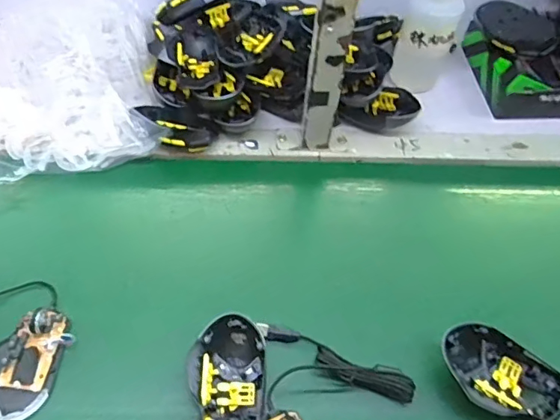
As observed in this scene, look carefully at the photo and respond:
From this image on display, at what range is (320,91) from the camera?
60.1 cm

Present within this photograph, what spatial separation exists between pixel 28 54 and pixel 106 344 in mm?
459

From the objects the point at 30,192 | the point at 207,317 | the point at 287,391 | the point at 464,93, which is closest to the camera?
the point at 287,391

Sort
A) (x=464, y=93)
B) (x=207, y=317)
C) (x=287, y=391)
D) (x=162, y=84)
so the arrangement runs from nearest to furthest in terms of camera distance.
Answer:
(x=287, y=391) < (x=207, y=317) < (x=162, y=84) < (x=464, y=93)

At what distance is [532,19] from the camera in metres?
0.734

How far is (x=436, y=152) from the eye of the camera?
0.697 metres

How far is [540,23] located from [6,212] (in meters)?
0.778

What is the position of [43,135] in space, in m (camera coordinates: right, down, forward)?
(-0.324, -0.101, 0.656)

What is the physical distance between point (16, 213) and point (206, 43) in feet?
1.137

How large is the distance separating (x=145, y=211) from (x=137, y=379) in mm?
206

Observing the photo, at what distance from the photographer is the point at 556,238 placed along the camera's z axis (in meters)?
0.613

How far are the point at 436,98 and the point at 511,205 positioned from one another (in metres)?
0.223

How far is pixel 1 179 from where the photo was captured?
1.997 ft

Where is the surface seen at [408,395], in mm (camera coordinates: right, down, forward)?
(122, 178, 495)

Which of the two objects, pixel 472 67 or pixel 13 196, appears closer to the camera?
pixel 13 196

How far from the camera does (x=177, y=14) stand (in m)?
0.745

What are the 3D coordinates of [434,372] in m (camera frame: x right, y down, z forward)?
(0.162, 0.171, 0.545)

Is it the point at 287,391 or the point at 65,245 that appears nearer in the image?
the point at 287,391

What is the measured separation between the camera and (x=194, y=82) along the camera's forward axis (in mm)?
666

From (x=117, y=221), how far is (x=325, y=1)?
0.352m

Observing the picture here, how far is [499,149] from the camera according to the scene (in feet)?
2.339

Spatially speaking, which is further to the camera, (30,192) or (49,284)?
(30,192)

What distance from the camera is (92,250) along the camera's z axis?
0.577 meters
